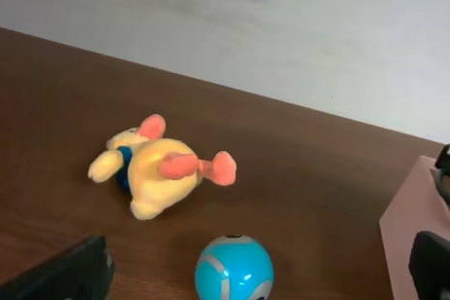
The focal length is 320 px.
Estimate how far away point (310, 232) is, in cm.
34.1
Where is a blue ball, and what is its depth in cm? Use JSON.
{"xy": [234, 267], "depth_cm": 21.6}
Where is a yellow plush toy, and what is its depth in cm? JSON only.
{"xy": [156, 166], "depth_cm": 27.7}
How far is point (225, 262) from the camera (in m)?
0.22
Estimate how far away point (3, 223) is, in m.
0.26
